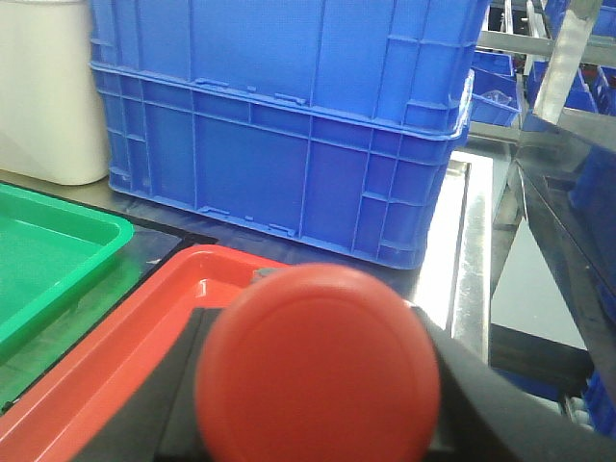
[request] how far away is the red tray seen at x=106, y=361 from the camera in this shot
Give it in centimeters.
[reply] 37.7cm.
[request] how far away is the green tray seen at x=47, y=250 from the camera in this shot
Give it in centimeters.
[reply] 50.9cm.
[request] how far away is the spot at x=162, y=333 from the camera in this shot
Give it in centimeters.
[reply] 42.2cm.
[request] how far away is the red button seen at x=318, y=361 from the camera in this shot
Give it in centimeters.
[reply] 7.6cm.
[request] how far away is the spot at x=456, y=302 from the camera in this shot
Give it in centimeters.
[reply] 46.5cm.
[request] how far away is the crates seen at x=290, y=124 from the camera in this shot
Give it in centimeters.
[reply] 49.5cm.
